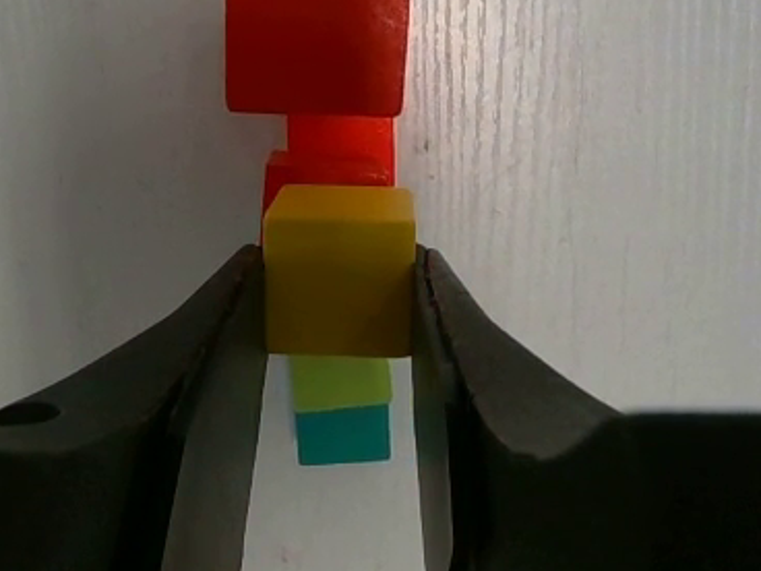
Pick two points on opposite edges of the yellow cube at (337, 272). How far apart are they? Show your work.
Real size ≈ 3.0 cm
Edges: (335, 357), (340, 188)
Size in the image = √((340 − 335)² + (357 − 188)²) = 169 px
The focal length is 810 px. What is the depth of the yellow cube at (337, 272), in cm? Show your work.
Distance from the camera = focal length × real size / size in the image = 810 × 3.0 / 169 = 14.4 cm
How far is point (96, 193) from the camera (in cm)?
20.9
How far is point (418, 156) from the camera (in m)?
0.214
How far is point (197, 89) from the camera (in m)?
0.205
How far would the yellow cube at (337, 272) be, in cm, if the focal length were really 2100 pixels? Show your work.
Distance from the camera = focal length × real size / size in the image = 2100 × 3.0 / 169 = 37.3 cm
